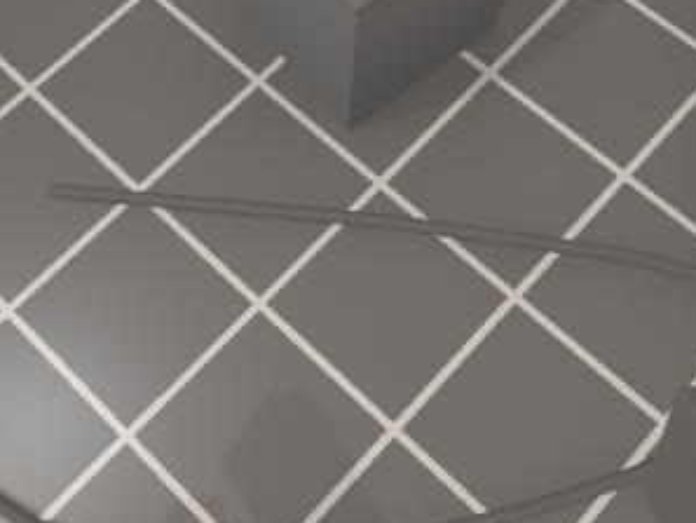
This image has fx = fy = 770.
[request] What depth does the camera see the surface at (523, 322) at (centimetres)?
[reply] 17.5 cm.
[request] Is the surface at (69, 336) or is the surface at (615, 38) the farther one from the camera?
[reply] The surface at (615, 38).
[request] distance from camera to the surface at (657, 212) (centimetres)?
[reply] 18.5 cm.
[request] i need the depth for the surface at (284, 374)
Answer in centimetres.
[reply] 17.0 cm.
